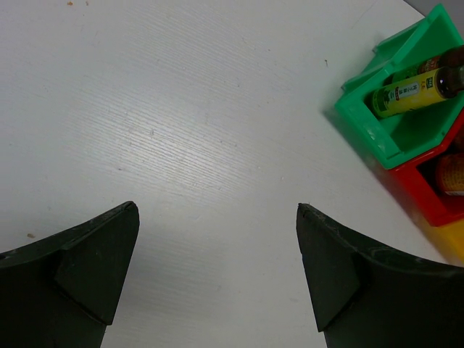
1. am i left of the green bin at pixel x=399, y=138
Write 1 for yes and 0 for no.
1
2. How far ahead along the tool axis is the green bin at pixel x=399, y=138 from the TCP? No need to be exact. Say it as you would aloud.
Twenty-two centimetres.
